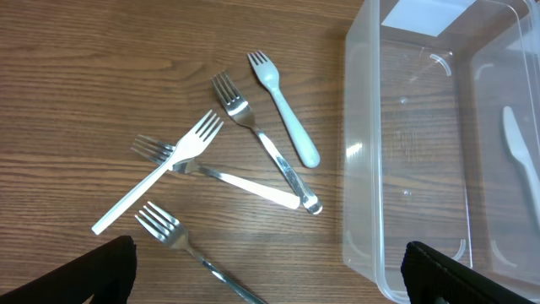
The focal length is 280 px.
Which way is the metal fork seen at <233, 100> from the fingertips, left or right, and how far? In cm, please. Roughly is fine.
4cm to the left

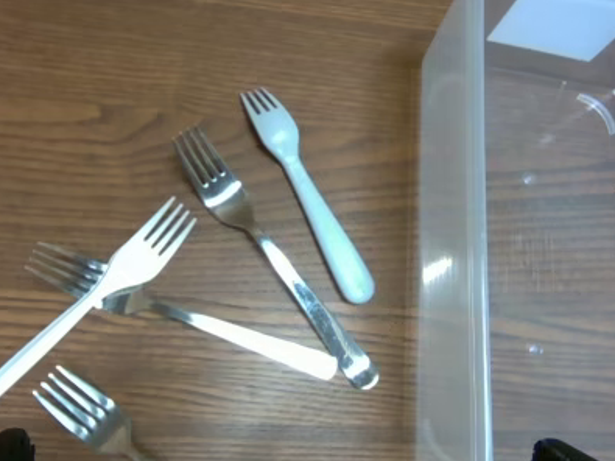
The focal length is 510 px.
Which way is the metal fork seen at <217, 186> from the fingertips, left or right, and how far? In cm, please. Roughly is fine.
4cm to the left

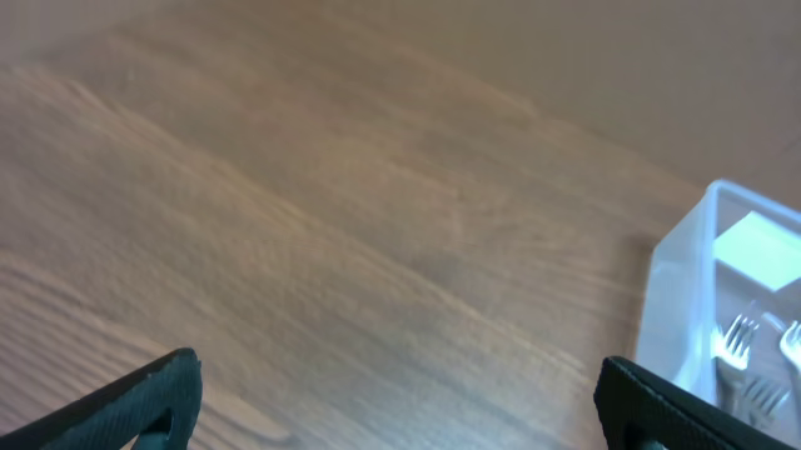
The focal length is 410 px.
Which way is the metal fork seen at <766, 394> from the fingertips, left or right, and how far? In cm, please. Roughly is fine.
33cm to the right

